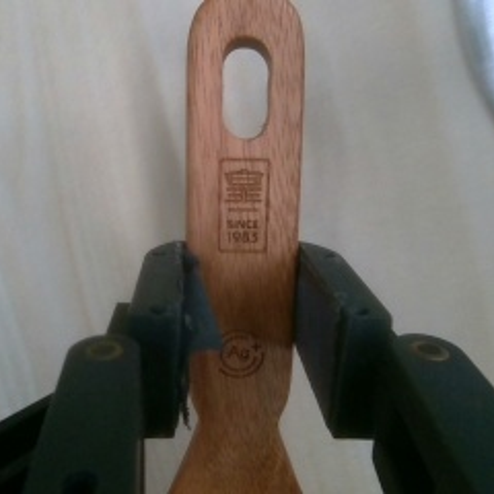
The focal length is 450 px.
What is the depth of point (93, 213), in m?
0.13
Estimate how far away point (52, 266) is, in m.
0.13
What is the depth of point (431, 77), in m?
0.14
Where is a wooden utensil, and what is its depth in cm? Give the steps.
Location: (243, 169)
Edges: (187, 245), (296, 247)
Size in the image = √((296 − 187)² + (247 − 245)²) = 109 px
Physical size ≈ 2.1 cm
Distance from the camera = focal length × physical size ÷ size in the image = 450 × 2.1 ÷ 109 = 8.7 cm
